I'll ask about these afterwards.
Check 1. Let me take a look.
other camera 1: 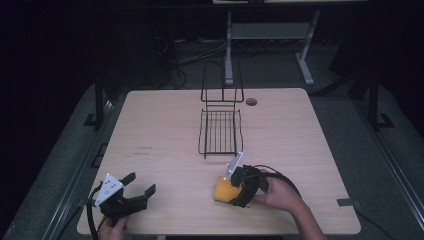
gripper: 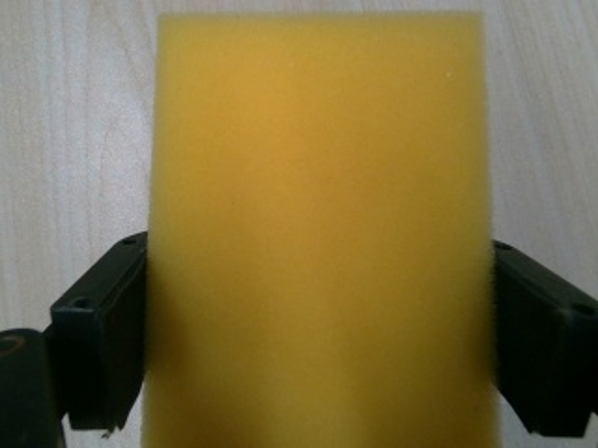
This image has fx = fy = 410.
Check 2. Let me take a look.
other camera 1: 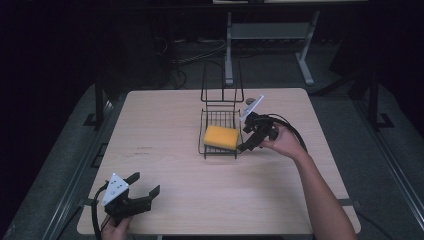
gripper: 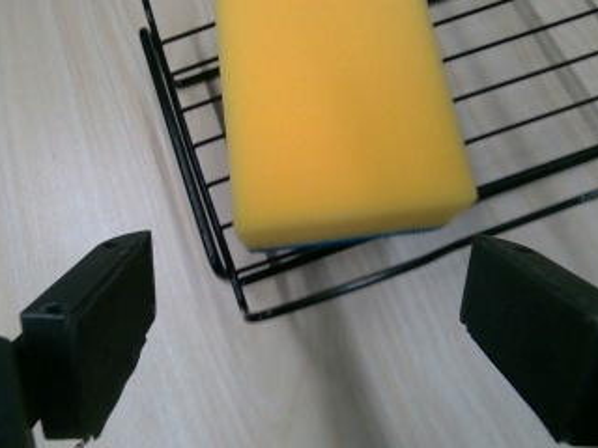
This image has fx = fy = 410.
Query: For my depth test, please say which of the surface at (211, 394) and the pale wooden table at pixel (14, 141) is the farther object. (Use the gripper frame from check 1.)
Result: pale wooden table at pixel (14, 141)
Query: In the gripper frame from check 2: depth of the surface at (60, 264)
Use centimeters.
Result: 17.9
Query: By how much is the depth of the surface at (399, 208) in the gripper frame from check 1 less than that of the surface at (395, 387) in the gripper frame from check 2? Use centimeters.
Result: 9.2
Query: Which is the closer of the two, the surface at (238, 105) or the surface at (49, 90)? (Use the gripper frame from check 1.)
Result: surface at (238, 105)
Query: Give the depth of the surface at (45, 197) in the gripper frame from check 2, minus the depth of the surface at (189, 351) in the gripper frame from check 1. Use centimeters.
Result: 11.3
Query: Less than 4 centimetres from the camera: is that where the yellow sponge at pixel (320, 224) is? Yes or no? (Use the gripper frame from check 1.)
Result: No.
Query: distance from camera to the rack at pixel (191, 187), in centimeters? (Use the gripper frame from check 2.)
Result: 18.4
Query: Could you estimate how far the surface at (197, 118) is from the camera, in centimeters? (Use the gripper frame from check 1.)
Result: 7.5
